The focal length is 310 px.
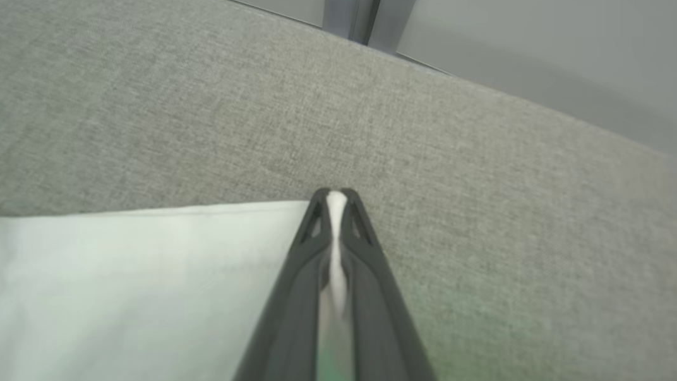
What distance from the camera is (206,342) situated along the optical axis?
86 millimetres

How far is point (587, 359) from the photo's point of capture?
0.374 feet

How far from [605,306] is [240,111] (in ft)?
0.543

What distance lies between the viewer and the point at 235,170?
0.117m

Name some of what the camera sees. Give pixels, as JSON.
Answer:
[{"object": "white sleeve", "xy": [94, 291]}]

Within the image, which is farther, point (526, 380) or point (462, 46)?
point (462, 46)

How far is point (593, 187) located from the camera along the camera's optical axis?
12.8 cm

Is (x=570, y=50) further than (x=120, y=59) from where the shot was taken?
Yes

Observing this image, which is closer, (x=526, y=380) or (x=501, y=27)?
(x=526, y=380)

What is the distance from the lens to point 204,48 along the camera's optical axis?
0.406ft

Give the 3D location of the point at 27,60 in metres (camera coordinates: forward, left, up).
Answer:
(0.113, 0.121, 0.050)

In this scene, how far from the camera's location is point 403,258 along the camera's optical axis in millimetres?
116

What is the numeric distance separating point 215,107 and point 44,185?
0.065 meters

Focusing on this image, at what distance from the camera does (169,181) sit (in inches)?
4.45

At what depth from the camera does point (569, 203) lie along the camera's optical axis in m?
0.129

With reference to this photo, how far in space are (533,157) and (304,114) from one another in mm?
95

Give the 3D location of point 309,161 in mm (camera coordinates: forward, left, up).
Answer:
(122, 12, 12)

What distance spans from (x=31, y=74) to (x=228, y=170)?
0.084m
